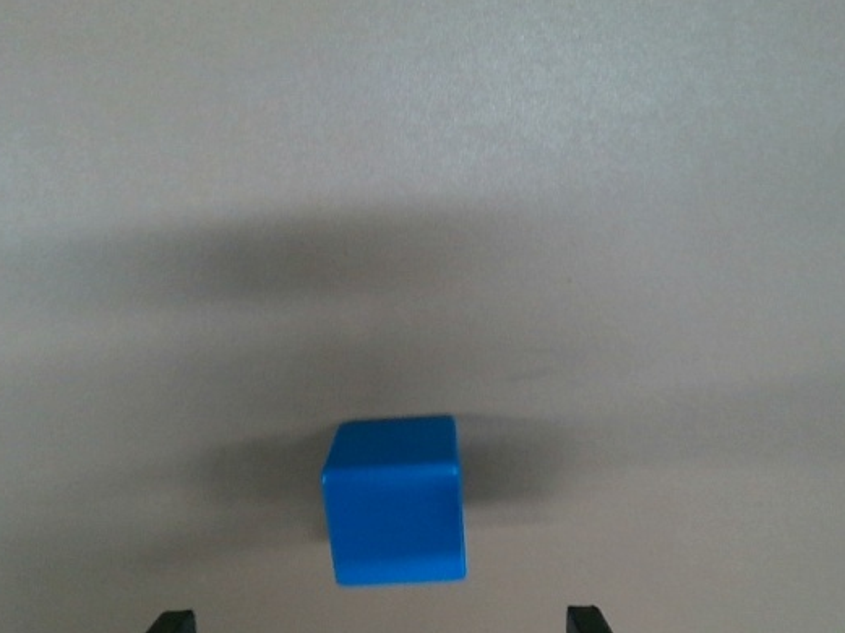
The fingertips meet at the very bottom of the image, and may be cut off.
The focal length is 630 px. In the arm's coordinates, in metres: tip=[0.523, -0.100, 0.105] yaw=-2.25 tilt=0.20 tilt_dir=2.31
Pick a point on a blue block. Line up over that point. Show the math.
Blue block: at (396, 502)
Going straight down, the gripper lands at: (397, 504)
Error right in the image ≈ 0.000 m
Error up in the image ≈ 0.000 m
Image right, in the arm's axes = (cos(yaw), sin(yaw)) = (cos(-2.25), sin(-2.25)) = (-0.628, -0.778)
Image up, in the arm's axes = (-sin(yaw), cos(yaw)) = (0.778, -0.628)
Move = error right * image right + error up * image up = 0.000 * (-0.628, -0.778) + 0.000 * (0.778, -0.628) = (0.000, 0.000) m
New position = tip + move = (0.523, -0.100) + (0.000, 0.000) = (0.523, -0.100) m
Length of the move = sqrt(0.000^2 + 0.000^2) = 0.000 m
Lined up before moving (within 0.02 m)? 0.000 < 0.02, so yes
